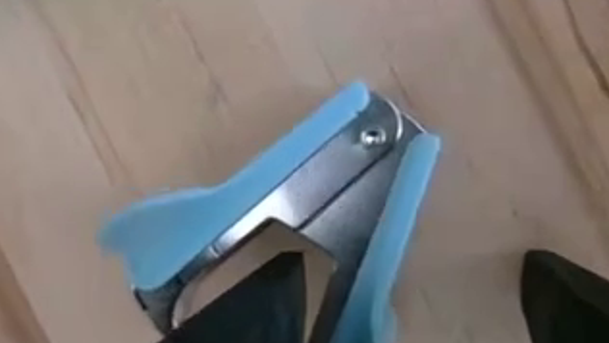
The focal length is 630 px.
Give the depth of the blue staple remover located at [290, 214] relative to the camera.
10.3 centimetres.
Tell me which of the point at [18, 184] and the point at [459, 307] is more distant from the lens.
The point at [18, 184].
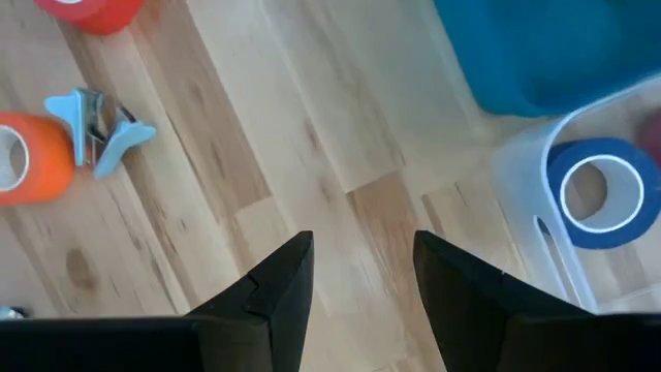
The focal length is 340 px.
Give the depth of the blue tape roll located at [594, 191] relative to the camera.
20.8 centimetres.
